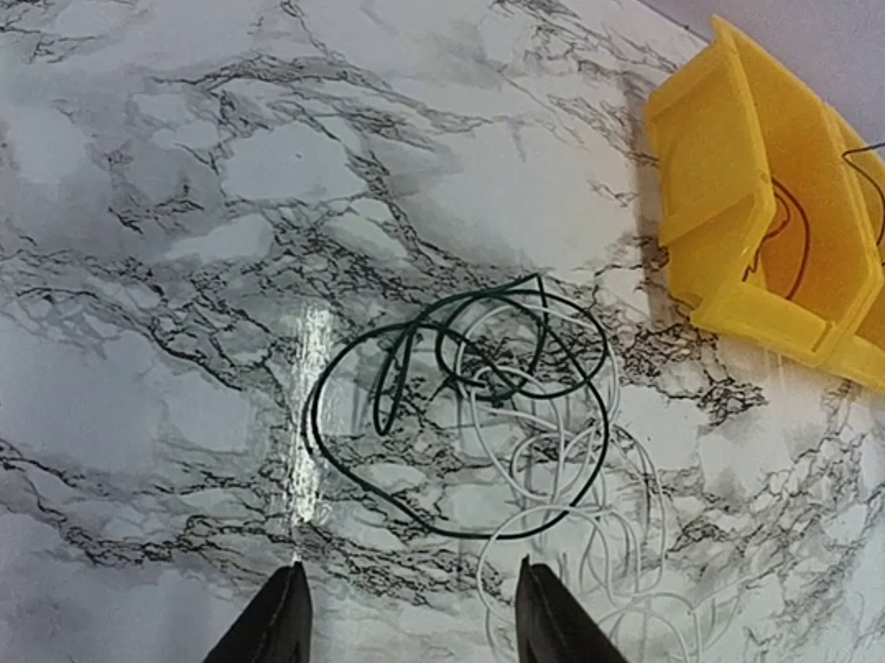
Report fingertip-to-yellow plastic bin located at (739,226) range. Reply in plain English.
Answer: Close to 22.2 cm.
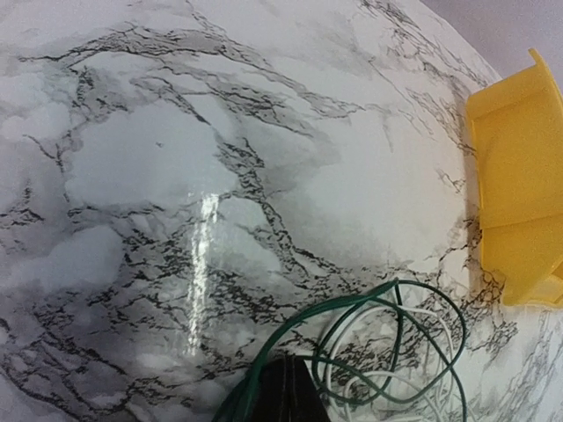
Report fingertip-to-yellow plastic bin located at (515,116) range. Reply in plain English.
Answer: Close to 21.3 cm.
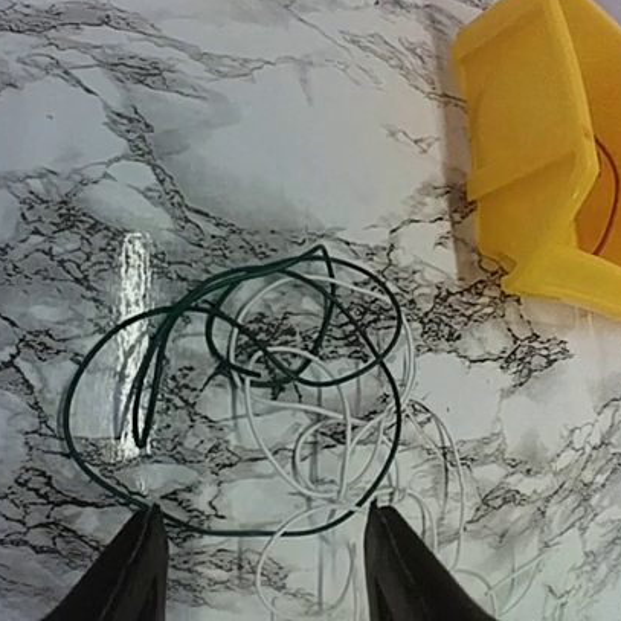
Report fingertip-to-yellow plastic bin located at (589,232) range. Reply in plain English.
Answer: Close to 28.1 cm.
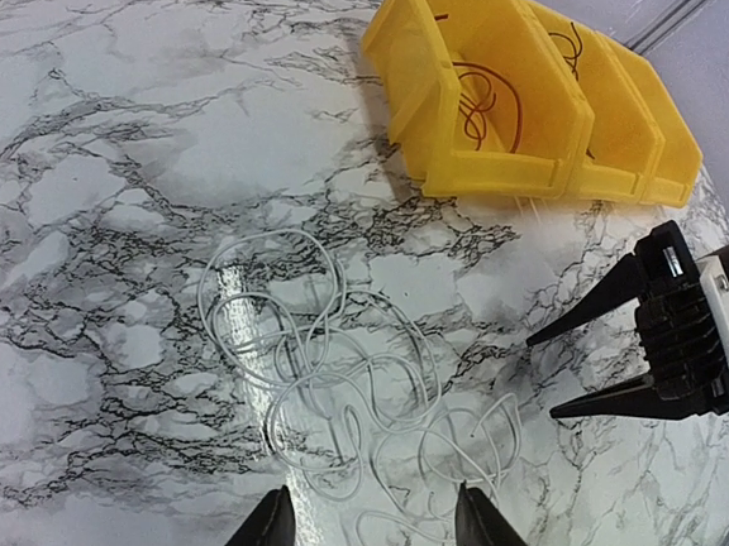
Report fingertip-to-yellow plastic bin located at (499,32) range. Reply in plain English.
Answer: Close to 34.7 cm.
